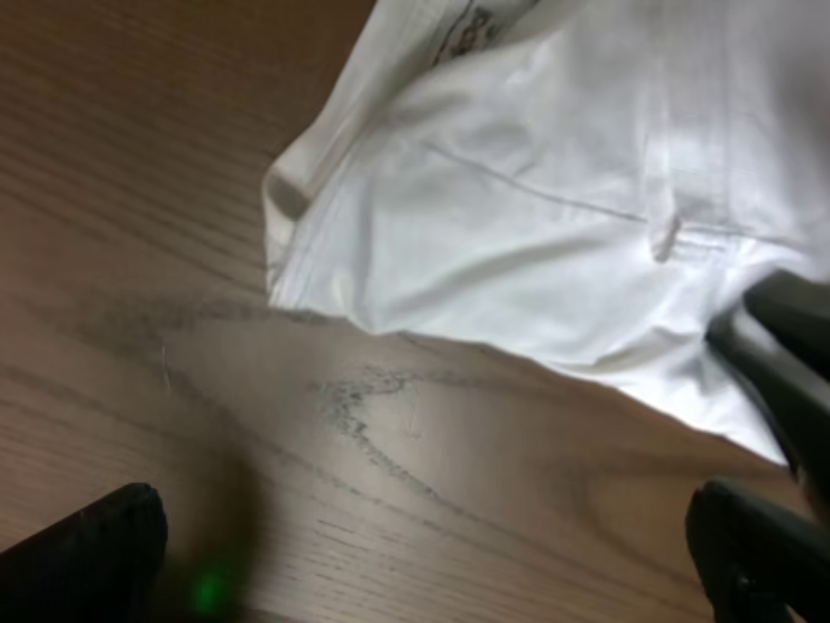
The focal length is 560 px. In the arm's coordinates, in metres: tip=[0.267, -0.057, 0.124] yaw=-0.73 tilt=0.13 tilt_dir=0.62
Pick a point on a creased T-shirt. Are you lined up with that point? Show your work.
Creased T-shirt: pixel (571, 161)
Where the gripper would land: (417, 298)
Offset right in the picture ~ 0.053 m
Offset up in the picture ~ 0.050 m
Picture right, in the arm's axes = (cos(yaw), sin(yaw)) = (cos(-0.73), sin(-0.73)) = (0.745, -0.667)
Picture up, in the arm's axes = (-sin(yaw), cos(yaw)) = (0.667, 0.745)
Move = offset right * picture right + offset up * picture up = 0.053 * (0.745, -0.667) + 0.050 * (0.667, 0.745) = (0.073, 0.002) m
New position = tip + move = (0.267, -0.057) + (0.073, 0.002) = (0.340, -0.055) m
Length of the move = sqrt(0.073**2 + 0.002**2) = 0.073 m
Lined up (within 0.02 m)? 0.073 >= 0.02, so no
